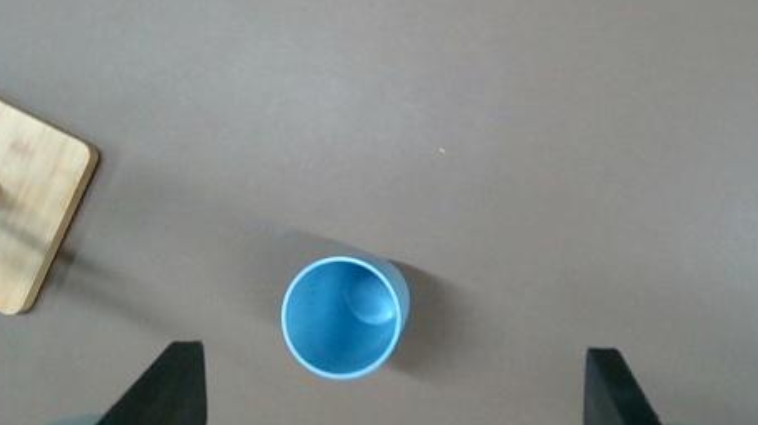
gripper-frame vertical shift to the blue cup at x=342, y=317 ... 106 mm down
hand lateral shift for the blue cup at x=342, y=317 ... 64 mm left
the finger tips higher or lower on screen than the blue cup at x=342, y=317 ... lower
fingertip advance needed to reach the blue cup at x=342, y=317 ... 330 mm
